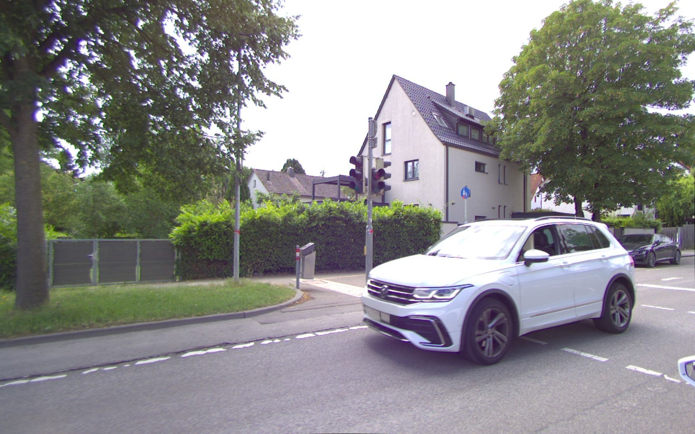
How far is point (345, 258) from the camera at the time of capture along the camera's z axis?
46.9 ft

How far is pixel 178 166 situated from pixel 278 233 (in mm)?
6643

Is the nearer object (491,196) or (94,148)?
(94,148)

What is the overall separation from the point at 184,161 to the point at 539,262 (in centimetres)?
760

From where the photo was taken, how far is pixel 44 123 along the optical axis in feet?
23.2

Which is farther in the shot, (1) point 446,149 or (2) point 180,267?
(1) point 446,149

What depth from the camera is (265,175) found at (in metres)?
39.3

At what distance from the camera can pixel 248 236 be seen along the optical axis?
13.6 metres

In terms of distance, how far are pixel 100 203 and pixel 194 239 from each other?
17004mm

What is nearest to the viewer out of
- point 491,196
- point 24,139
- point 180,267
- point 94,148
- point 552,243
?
point 552,243

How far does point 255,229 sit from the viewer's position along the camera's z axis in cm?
1359

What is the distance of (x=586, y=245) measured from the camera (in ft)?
17.1

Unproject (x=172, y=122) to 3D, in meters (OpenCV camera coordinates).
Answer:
(-3.36, -1.77, 6.75)

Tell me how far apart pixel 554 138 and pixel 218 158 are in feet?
66.3

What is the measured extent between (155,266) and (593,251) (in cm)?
1327

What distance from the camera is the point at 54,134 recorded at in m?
7.72

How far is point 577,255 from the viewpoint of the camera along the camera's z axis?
182 inches

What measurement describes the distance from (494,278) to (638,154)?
24485mm

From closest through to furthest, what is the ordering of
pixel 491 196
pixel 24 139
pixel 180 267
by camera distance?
pixel 24 139 < pixel 180 267 < pixel 491 196

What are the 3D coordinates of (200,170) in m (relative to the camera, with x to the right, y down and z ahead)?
(-3.51, -1.11, 8.36)

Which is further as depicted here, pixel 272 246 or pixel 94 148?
pixel 272 246

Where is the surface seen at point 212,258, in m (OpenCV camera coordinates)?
(-5.27, 1.42, 13.63)

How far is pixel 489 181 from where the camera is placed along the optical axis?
24.2 meters
